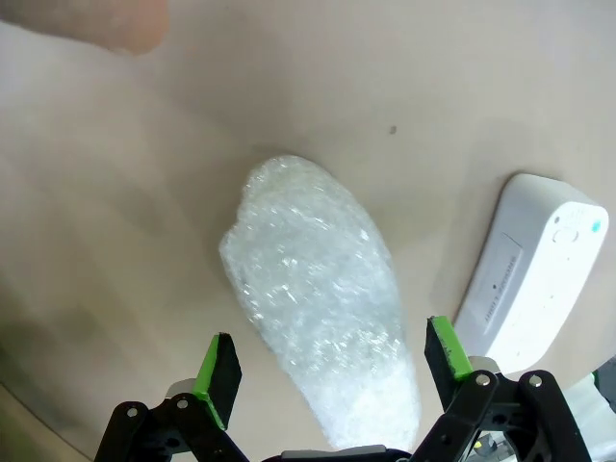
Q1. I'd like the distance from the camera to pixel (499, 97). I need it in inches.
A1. Pixel (499, 97) sits about 6.4 in away.

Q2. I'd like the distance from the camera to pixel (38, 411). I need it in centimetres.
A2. Its depth is about 24.8 cm.

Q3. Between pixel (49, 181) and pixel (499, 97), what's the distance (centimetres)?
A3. Best guess: 25.4 cm.

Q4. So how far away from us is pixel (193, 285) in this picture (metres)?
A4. Its depth is about 0.197 m.

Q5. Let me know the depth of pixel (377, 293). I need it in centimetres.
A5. 11.5 cm, roughly.

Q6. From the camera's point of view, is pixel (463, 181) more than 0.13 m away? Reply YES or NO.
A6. YES

